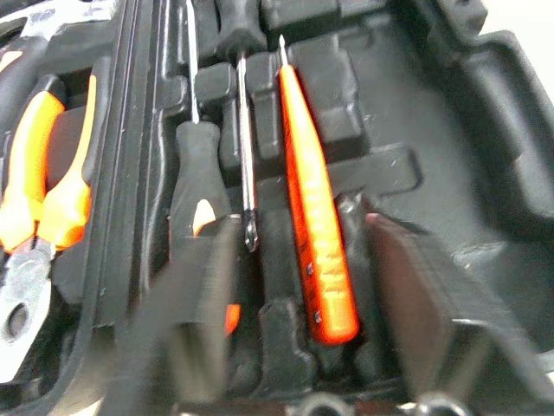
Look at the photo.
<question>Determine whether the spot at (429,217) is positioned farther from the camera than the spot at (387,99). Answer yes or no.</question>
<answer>no</answer>
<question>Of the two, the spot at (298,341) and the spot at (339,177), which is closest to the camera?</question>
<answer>The spot at (298,341) is closer to the camera.</answer>
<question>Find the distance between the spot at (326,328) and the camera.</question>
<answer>That's 9.2 centimeters.</answer>
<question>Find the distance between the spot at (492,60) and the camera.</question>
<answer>It's 11.0 centimeters away.</answer>
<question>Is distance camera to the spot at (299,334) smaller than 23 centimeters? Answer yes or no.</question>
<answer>yes</answer>
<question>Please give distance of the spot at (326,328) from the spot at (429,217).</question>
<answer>Close to 5.1 centimeters.</answer>
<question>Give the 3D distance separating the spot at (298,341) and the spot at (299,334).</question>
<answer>roughly 0.2 centimeters</answer>
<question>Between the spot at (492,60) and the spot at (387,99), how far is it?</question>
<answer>roughly 3.6 centimeters</answer>
